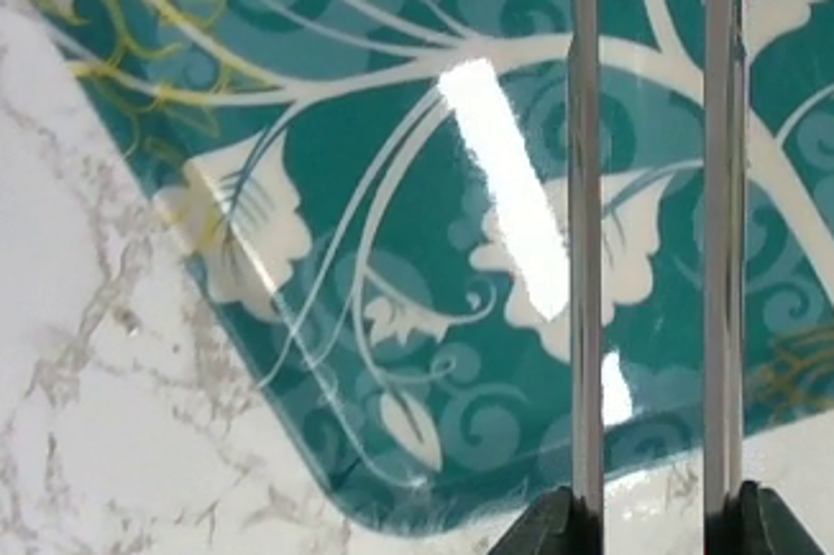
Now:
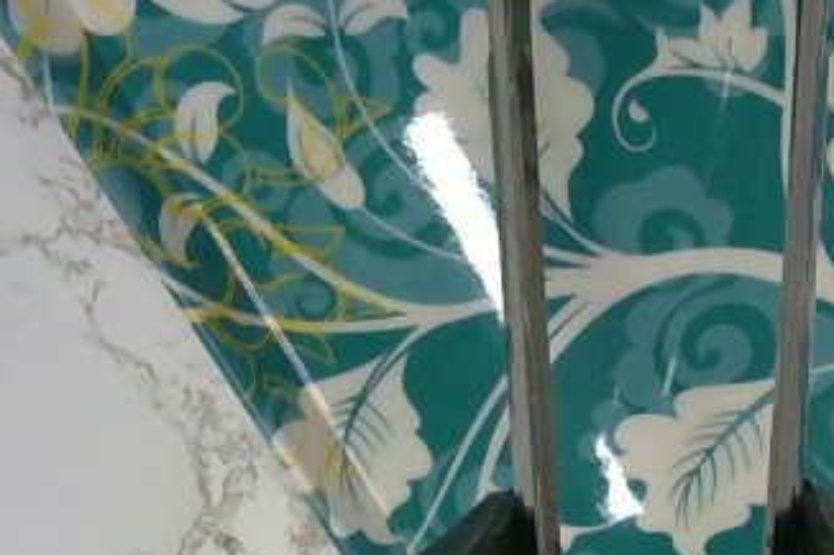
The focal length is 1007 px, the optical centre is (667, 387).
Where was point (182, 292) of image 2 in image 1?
[67, 44]
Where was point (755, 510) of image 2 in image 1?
[620, 309]
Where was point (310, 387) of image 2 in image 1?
[196, 159]
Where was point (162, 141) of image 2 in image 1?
out of view
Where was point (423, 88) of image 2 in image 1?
out of view
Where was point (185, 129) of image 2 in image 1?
out of view
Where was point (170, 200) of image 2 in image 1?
out of view
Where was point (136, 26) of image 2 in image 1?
out of view
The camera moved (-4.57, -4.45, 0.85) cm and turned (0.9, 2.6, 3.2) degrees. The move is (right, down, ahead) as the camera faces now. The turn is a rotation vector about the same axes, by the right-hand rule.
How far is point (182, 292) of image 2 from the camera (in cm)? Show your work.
Match in image 1: (67, 44)
Lens distortion: too large to triangulate
Depth by eye ≈ 20.2 cm
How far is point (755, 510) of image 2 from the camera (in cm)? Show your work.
Match in image 1: (620, 309)
Lens distortion: small
Without the rotation = (620, 309) rotated by (-0.9, -2.6, -3.2) degrees = (570, 329)
Shift in x = 570 - 755 = -185 px
Pixels from centre = 570 - 667 = -97 px
Depth = (focal length · move right - pixels from centre · move ahead) / shift = (1007 · (-4.57) - (-97) · 0.85) / (-185) = (-4601.99 - (-82.45)) / (-185) = -4519.54 / (-185) = 24.4 cm
